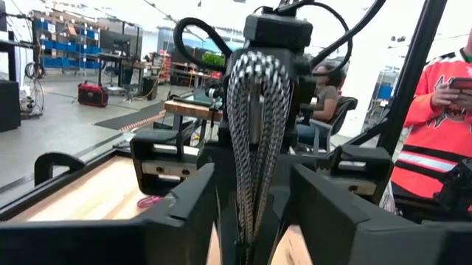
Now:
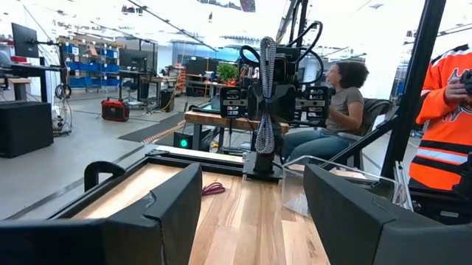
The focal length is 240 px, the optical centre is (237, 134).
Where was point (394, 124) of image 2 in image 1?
[384, 127]
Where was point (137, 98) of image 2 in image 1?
[118, 83]
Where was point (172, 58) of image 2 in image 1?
[158, 45]
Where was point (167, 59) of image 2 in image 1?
[152, 46]
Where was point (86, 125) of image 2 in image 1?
[60, 109]
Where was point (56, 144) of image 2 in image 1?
[24, 127]
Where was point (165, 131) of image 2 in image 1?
[145, 120]
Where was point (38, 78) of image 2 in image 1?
[6, 54]
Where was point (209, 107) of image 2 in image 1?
[192, 97]
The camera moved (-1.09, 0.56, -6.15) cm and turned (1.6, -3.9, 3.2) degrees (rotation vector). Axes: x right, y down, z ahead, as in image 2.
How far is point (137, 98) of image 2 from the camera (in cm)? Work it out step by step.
In image 1: (118, 83)
Lens distortion: small
Corrected for the turn = (118, 83) rotated by (-1.6, 3.9, -3.2) degrees = (136, 97)
Parallax in x = 136 - 137 = -1 px, too small to triangulate
Depth ~ 552.3 cm
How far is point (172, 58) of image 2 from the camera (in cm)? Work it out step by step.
In image 1: (158, 45)
Lens distortion: small
Corrected for the turn = (158, 45) rotated by (-1.6, 3.9, -3.2) degrees = (172, 58)
Parallax in x = 172 - 172 = 0 px, too small to triangulate
Depth ~ 545.9 cm
